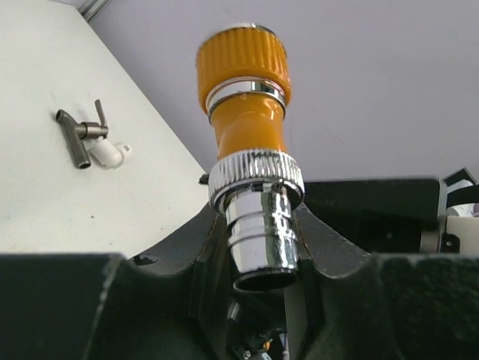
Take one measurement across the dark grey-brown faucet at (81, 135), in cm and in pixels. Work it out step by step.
Actual span ≈ 7.1 cm
Edges: (67, 140), (107, 128)
Span in pixels = √((107 - 67)² + (140 - 128)²) = 42 px
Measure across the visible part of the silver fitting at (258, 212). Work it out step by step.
Actual span ≈ 4.0 cm
Edges: (251, 150), (268, 290)
Span in pixels = √((268 - 251)² + (290 - 150)²) = 141 px
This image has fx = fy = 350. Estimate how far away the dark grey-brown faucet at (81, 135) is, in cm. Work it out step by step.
Depth = focal length × actual span / span in pixels = 350 × 7.1 / 42 = 59.2 cm
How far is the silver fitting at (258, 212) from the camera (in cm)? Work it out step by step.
Depth = focal length × actual span / span in pixels = 350 × 4.0 / 141 = 9.9 cm
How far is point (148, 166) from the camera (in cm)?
68.9
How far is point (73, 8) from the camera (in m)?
0.819
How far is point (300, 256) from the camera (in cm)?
8.3
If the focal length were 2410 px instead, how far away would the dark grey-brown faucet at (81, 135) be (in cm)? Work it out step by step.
Depth = focal length × actual span / span in pixels = 2410 × 7.1 / 42 = 407.4 cm
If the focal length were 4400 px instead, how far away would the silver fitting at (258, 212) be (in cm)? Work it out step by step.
Depth = focal length × actual span / span in pixels = 4400 × 4.0 / 141 = 124.8 cm
